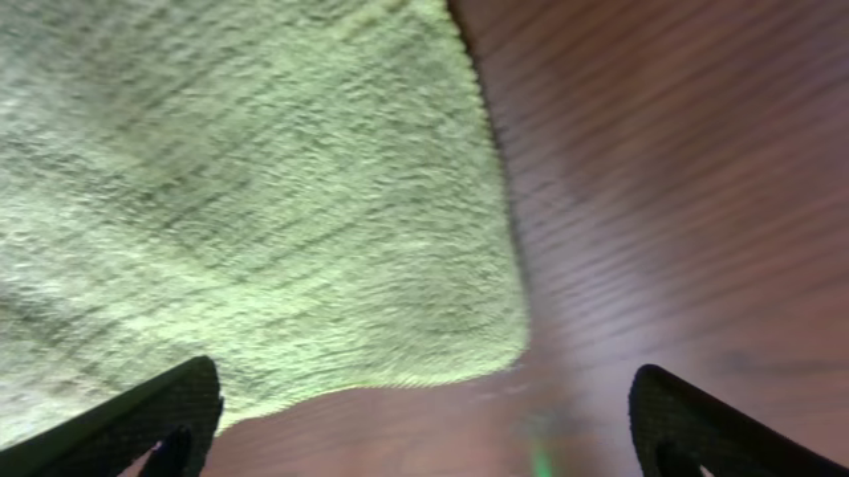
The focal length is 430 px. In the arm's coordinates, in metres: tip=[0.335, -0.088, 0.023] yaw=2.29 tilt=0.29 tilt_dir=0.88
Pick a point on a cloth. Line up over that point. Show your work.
Cloth: pixel (255, 204)
Going straight down, the gripper lands at: (415, 292)
Gap right in the picture ~ -0.038 m
Gap up in the picture ~ 0.028 m
Picture right, in the arm's axes = (cos(yaw), sin(yaw)) = (cos(2.29), sin(2.29)) = (-0.659, 0.752)
Picture up, in the arm's axes = (-sin(yaw), cos(yaw)) = (-0.752, -0.659)
Move = gap right * picture right + gap up * picture up = -0.038 * (-0.659, 0.752) + 0.028 * (-0.752, -0.659) = (0.004, -0.047) m
New position = tip + move = (0.335, -0.088) + (0.004, -0.047) = (0.339, -0.135) m
Distance to move = sqrt(0.004**2 + (-0.047)**2) = 0.047 m
Lined up before moving (within 0.02 m)? 0.047 >= 0.02, so no
